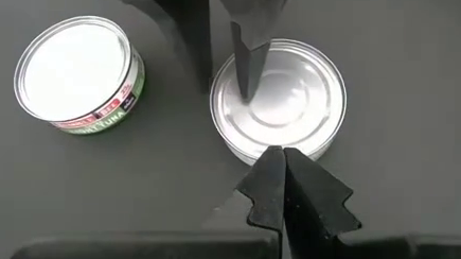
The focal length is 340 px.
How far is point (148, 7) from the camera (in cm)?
20.0
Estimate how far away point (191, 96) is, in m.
0.262
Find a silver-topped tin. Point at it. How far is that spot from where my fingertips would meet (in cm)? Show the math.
Where the fingertips would meet: pixel (286, 159), depth ≈ 10.9 cm
Silver-topped tin: pixel (291, 115), depth ≈ 21.3 cm
Forward = object depth - fingertip depth = 21.3 - 10.9 = 10.4 cm
Right of the fingertips ≈ 1.4 cm
Down from the fingertips ≈ -1.0 cm
Distance = √(forward² + right² + down²) = √(10.4² + 1.4² + (-1.0)²) = 10.5 cm
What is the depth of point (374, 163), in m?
0.228
